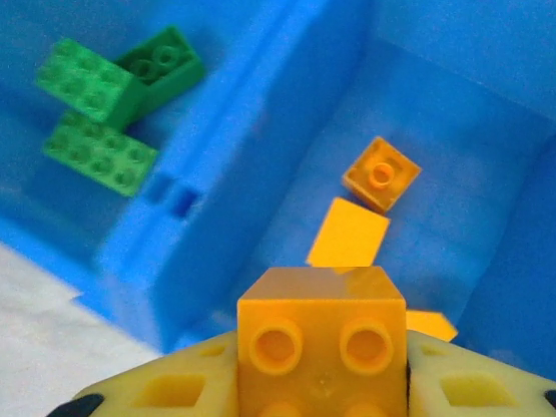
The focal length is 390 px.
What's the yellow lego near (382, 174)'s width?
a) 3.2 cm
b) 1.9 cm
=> a
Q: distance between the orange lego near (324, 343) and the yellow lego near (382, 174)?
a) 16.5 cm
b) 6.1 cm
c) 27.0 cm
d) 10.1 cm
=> a
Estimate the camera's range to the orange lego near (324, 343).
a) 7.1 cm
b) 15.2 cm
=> a
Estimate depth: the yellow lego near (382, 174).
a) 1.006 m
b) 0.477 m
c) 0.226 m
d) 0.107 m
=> c
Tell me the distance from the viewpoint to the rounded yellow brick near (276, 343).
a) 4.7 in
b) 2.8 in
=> b
